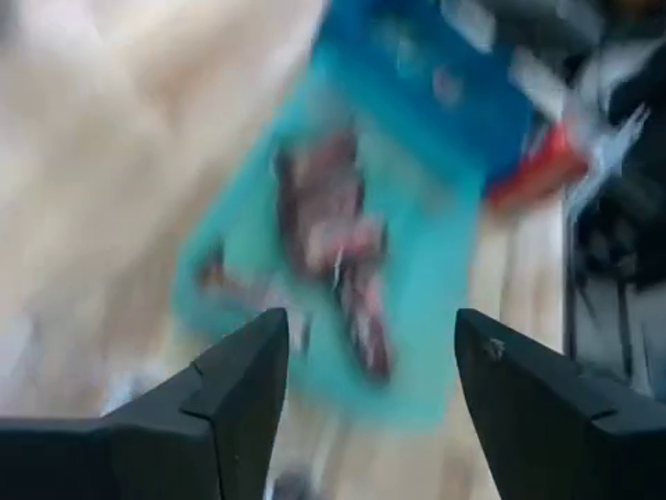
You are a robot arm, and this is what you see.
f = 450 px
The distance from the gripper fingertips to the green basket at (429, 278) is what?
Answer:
31.8 cm
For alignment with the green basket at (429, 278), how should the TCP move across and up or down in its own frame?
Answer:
right by 7.6 cm, down by 10.9 cm
